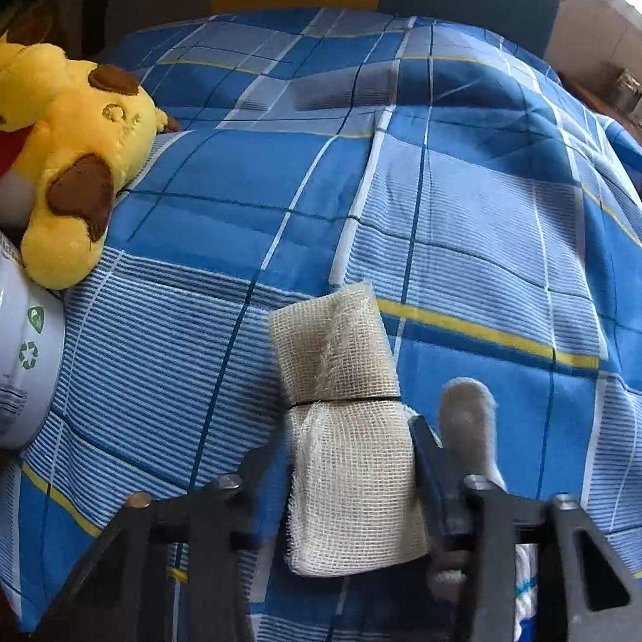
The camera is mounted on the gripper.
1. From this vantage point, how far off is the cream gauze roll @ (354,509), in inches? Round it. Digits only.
3
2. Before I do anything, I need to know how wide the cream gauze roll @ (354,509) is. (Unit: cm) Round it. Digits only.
4
